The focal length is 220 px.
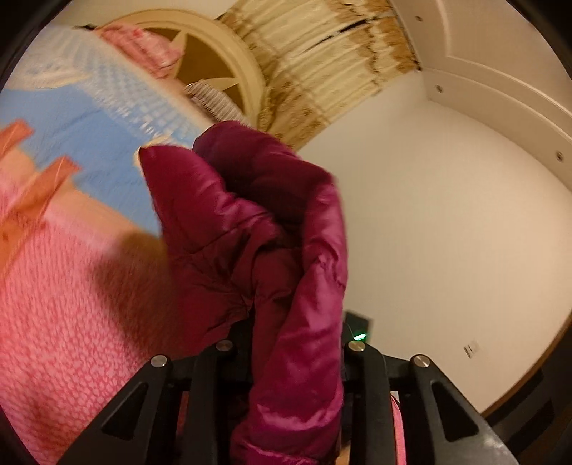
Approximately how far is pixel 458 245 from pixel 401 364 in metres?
1.417

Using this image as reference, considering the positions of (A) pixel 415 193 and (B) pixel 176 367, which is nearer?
(B) pixel 176 367

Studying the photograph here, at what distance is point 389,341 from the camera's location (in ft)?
3.745

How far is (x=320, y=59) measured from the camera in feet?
4.130

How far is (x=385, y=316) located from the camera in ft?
3.995

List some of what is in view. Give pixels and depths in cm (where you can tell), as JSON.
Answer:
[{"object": "jacket", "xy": [250, 228]}, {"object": "wall", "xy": [446, 232], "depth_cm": 113.9}]

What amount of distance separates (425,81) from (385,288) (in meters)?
2.226

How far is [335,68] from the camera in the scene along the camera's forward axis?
4.387 ft

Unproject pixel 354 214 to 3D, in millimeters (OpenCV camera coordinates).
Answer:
(520, -242, 1637)

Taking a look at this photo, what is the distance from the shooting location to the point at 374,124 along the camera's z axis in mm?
1805

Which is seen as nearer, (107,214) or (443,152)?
(107,214)

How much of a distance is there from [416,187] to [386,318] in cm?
96.7

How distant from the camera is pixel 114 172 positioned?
23.1cm

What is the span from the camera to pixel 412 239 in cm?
128.2

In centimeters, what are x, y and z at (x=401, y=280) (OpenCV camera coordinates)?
(71.9, 22.0, 124.2)

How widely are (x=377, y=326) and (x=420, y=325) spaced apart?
276 mm

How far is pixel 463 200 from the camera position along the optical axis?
1.113 meters

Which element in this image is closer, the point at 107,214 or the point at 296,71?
the point at 107,214
